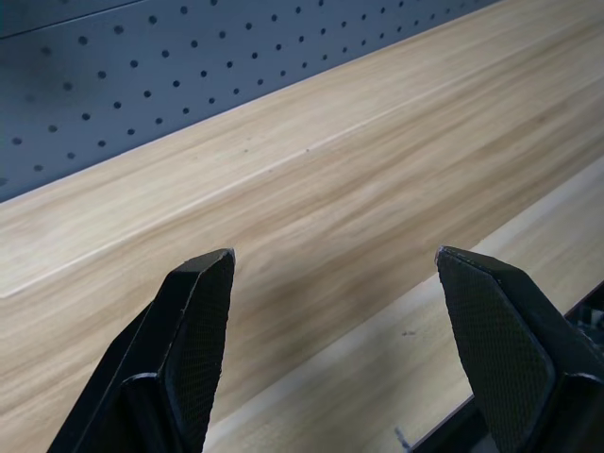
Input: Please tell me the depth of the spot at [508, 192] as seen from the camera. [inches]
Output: 9.4 inches
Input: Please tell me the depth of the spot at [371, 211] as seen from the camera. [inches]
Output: 9.3 inches
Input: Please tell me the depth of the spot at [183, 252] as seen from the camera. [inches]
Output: 9.0 inches
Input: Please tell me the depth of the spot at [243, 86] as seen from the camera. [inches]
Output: 13.8 inches
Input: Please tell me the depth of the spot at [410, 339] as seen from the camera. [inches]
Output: 7.0 inches
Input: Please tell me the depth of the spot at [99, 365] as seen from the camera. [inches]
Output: 2.5 inches
